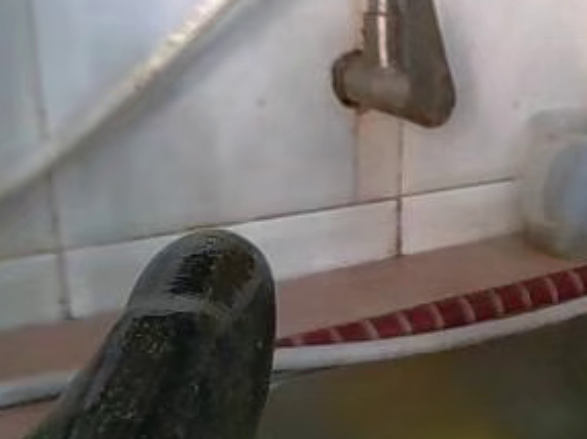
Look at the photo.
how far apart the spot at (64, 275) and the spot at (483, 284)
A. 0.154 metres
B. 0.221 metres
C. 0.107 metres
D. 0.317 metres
B
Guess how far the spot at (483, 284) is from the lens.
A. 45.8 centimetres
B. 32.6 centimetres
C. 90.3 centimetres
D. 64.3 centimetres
A
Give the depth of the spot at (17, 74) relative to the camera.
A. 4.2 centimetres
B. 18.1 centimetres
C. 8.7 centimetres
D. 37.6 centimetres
D
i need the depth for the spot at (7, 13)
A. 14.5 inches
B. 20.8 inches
A
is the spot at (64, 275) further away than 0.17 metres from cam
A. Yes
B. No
A
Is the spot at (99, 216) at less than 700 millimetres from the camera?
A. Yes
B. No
A
